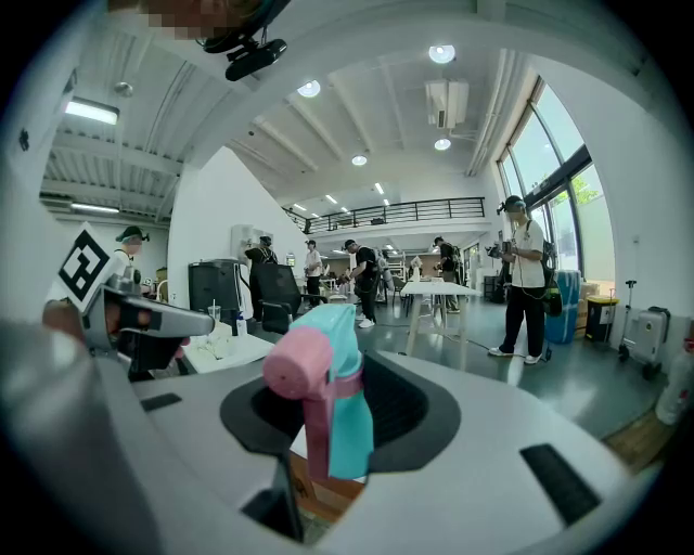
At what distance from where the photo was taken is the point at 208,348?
68.7 cm

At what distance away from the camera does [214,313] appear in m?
1.008

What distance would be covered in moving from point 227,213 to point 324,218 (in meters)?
4.473

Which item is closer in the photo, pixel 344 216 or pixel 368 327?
pixel 368 327

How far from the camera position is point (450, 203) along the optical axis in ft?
16.534

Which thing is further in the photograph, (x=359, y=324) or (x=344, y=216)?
(x=344, y=216)

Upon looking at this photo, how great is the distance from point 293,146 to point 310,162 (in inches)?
37.76

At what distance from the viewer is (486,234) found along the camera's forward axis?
181.96 inches

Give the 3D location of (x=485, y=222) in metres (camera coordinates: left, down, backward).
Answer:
(-4.734, -1.737, -4.474)

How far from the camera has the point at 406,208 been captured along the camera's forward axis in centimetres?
565.4

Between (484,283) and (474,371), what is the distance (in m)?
4.764

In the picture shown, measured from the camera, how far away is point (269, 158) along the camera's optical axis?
18.231 feet

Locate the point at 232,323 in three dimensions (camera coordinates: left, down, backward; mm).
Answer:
(727, 320, -902)

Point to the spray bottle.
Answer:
[338,407]

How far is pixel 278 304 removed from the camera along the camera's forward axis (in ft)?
3.855

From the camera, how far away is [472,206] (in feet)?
15.625

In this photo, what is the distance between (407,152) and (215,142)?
621.5 centimetres
